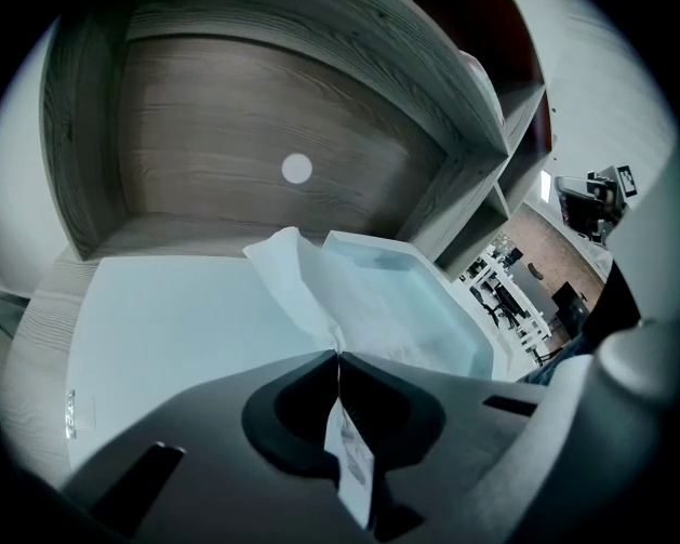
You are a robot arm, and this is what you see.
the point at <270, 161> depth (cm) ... 22.0
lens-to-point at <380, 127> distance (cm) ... 22.7
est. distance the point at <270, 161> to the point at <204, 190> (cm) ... 12.1
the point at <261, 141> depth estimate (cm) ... 19.2
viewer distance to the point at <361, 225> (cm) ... 38.2
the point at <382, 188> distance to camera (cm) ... 32.5
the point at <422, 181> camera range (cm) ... 33.6
